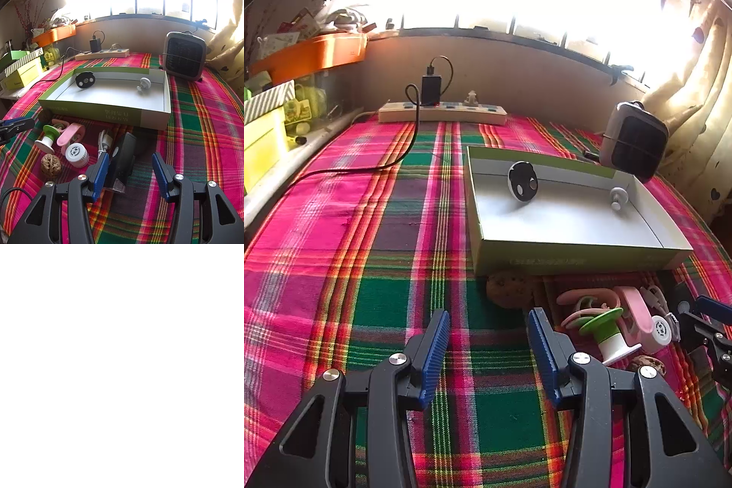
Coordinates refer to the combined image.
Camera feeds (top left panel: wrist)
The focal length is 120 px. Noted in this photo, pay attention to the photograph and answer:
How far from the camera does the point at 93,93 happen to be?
24.3 centimetres

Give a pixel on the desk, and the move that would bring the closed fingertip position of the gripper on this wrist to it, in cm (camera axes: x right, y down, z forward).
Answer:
[215,142], offset (13.9, -0.9, 1.1)

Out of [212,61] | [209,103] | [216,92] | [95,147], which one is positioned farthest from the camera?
[212,61]

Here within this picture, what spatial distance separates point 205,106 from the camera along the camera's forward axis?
0.655 ft

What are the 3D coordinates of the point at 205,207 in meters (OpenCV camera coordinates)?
(0.054, 0.056, 0.045)

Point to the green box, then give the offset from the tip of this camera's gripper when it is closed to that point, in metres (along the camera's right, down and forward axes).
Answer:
[100, 112], offset (-0.040, -0.054, 0.037)

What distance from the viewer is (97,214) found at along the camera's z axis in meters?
0.09

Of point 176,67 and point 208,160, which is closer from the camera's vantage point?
point 208,160

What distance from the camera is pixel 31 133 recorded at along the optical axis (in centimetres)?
17.9

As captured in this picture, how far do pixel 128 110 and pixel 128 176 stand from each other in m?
0.08

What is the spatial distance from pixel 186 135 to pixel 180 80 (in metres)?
0.19

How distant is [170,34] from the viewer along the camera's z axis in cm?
22.1

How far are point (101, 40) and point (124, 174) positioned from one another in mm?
697

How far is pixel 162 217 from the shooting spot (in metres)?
0.09

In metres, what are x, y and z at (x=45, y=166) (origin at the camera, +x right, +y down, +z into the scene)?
(-0.091, 0.050, 0.107)

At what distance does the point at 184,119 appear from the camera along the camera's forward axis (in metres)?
0.18

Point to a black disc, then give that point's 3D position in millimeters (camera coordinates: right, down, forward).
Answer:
(85, 80), at (-85, -96, 247)

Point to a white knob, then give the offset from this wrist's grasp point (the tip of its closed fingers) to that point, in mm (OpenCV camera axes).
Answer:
(144, 83), offset (37, -120, 99)

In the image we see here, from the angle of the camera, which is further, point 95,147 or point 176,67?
point 176,67

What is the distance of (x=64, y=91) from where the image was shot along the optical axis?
264 mm

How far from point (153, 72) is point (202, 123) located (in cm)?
15.2
